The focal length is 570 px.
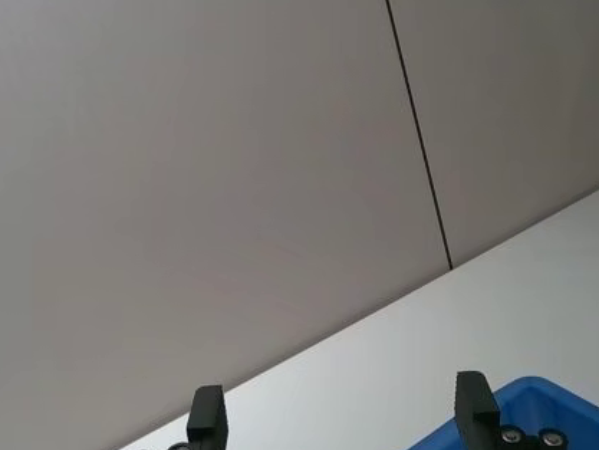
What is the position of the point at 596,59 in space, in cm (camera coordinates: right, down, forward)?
(37.7, -20.9, 69.9)

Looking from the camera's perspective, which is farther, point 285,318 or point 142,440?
point 285,318

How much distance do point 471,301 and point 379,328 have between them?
0.099 meters

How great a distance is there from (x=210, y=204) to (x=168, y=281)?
0.079m

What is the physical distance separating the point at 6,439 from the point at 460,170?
1.711 ft

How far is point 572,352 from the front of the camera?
1.522 feet

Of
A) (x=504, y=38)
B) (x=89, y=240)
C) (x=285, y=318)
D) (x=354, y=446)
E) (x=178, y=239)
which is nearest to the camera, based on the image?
(x=354, y=446)

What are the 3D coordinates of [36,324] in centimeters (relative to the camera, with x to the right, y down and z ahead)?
(-21.9, 8.3, 47.7)

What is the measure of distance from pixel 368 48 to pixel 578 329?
33.1 cm

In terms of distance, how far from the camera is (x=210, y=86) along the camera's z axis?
0.508 metres

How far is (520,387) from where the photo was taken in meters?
0.342

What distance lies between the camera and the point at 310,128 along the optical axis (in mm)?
557

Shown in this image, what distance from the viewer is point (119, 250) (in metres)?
0.498

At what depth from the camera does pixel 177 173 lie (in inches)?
20.05

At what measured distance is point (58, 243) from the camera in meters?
0.476

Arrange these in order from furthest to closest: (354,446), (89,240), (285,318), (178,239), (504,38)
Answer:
(504,38)
(285,318)
(178,239)
(89,240)
(354,446)

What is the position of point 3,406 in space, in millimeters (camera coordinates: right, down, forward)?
(-246, 150, 477)

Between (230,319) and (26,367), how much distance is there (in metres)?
0.181

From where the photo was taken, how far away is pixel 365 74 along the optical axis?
572 millimetres

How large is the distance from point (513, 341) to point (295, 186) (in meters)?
0.248

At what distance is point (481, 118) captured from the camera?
0.644 metres

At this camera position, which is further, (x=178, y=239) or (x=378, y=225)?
(x=378, y=225)

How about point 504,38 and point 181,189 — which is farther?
point 504,38
